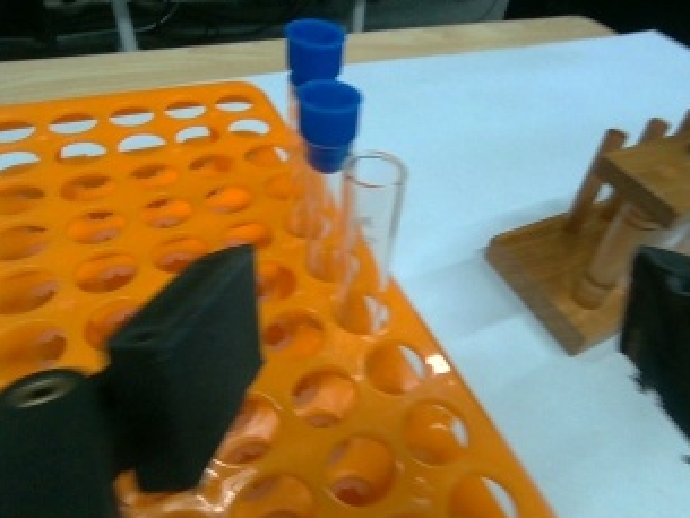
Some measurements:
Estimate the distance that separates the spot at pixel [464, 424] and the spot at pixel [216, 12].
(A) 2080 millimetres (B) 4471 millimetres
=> A
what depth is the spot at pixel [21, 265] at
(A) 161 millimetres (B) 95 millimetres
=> A
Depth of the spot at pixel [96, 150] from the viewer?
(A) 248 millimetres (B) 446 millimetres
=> A
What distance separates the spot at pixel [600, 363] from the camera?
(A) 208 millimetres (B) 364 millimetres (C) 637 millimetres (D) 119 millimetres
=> A
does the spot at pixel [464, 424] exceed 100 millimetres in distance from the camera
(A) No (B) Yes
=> B
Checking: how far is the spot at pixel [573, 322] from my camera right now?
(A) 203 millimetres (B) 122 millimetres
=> A
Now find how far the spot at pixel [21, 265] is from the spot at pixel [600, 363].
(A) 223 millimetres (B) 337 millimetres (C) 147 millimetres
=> A
